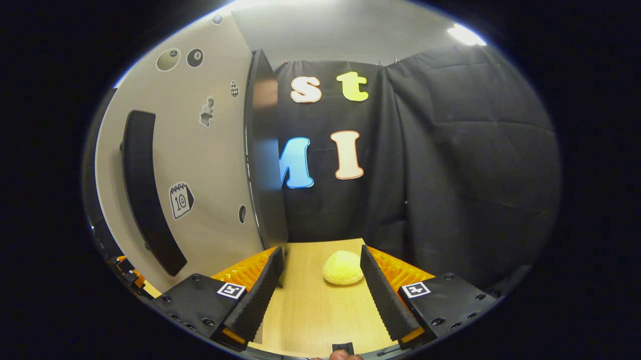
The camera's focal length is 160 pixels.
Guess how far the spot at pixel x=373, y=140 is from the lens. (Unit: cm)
81.6 centimetres
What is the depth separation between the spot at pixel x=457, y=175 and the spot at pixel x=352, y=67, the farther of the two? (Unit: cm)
25.0 centimetres
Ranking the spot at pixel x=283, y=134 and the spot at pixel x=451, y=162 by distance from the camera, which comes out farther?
the spot at pixel x=283, y=134
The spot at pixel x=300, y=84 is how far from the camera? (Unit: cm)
73.4 centimetres
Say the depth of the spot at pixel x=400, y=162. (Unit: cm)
77.6 centimetres
